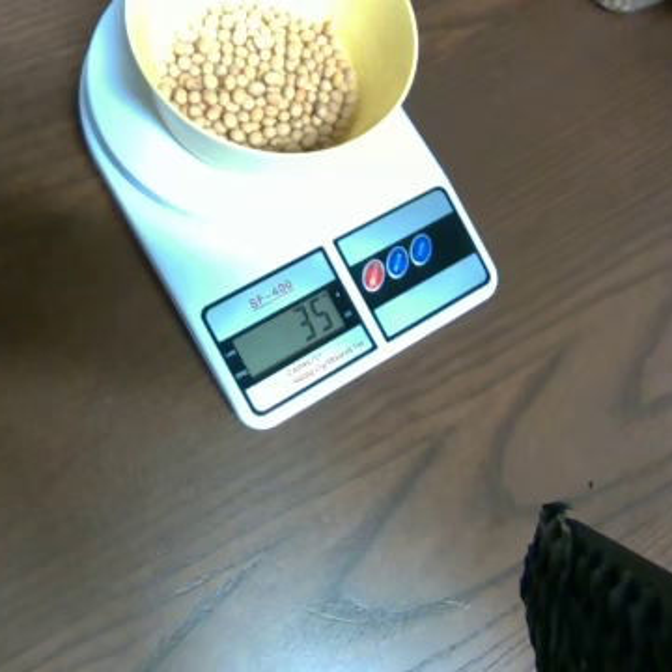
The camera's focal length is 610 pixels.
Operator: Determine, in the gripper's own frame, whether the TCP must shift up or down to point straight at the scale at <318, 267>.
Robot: down
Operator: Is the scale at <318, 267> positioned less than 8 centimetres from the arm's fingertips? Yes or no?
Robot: no
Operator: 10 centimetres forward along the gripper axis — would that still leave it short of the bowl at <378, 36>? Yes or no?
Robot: yes
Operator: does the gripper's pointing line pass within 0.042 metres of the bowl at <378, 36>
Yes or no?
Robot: no
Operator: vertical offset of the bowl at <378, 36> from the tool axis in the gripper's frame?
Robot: 7.4 centimetres up
